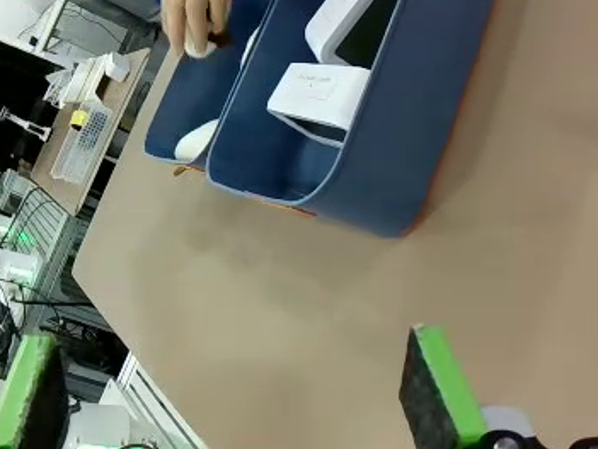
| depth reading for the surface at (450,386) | 5 inches |
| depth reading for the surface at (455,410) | 4 inches |
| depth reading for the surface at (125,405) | 37 inches |
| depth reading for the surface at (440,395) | 4 inches |
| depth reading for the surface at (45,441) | 5 inches |
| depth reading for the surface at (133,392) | 37 inches |
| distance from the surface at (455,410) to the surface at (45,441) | 3 inches |
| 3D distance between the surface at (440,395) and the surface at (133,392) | 36 inches |
